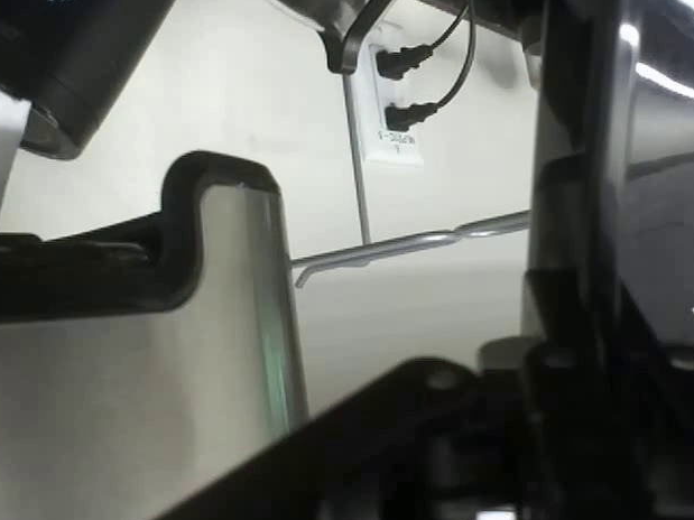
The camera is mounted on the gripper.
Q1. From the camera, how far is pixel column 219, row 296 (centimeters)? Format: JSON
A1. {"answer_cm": 24.1}

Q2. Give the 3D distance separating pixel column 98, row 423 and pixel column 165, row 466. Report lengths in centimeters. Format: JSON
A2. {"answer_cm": 2.4}

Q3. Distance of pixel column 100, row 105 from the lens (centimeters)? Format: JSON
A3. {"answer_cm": 39.3}

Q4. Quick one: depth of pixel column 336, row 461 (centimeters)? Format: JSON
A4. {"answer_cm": 10.3}

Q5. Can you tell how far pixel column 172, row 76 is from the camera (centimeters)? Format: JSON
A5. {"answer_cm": 52.0}

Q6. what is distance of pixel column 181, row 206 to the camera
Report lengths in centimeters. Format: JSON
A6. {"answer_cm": 23.7}

